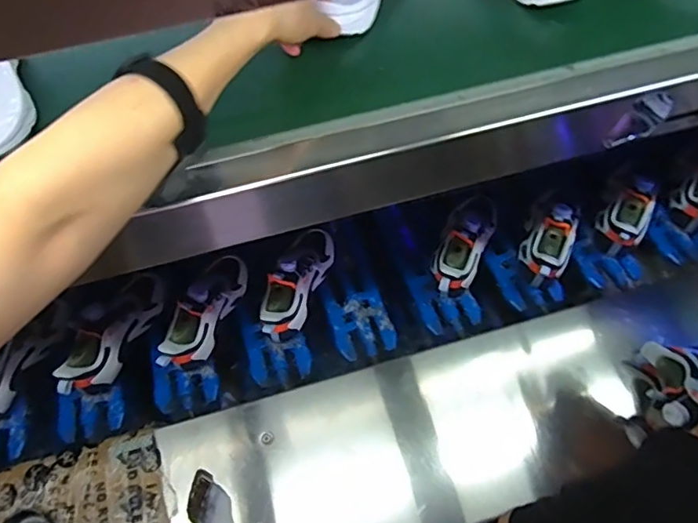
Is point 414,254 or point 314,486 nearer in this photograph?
point 414,254

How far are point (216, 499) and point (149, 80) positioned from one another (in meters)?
0.313

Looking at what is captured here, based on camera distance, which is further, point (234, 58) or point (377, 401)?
point (377, 401)

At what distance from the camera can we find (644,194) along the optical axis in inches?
32.81

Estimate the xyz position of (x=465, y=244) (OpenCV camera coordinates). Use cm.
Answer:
(17.5, -2.5, 81.7)

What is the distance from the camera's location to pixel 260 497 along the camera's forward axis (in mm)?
1014

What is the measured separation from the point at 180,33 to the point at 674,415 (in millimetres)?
712

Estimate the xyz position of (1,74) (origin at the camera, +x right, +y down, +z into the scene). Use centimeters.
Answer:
(-30.5, -16.3, 46.5)

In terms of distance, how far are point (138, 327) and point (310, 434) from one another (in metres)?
0.567

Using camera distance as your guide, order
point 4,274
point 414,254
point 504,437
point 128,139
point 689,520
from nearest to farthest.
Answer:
1. point 4,274
2. point 128,139
3. point 689,520
4. point 414,254
5. point 504,437

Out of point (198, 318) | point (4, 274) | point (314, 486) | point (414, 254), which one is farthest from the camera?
point (314, 486)

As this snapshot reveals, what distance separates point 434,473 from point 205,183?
971mm

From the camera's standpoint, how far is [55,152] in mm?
299

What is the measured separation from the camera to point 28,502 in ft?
2.188

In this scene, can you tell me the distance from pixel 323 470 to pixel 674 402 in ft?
2.584

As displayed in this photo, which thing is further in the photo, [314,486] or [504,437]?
[504,437]

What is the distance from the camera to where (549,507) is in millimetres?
605

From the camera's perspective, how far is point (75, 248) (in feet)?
1.030

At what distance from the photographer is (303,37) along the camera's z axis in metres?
0.470

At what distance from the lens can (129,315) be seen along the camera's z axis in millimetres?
777

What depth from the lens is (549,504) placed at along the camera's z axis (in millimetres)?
606

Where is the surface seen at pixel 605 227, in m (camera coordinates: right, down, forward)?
(0.400, -0.052, 0.854)

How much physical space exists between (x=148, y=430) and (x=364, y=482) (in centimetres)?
66.0
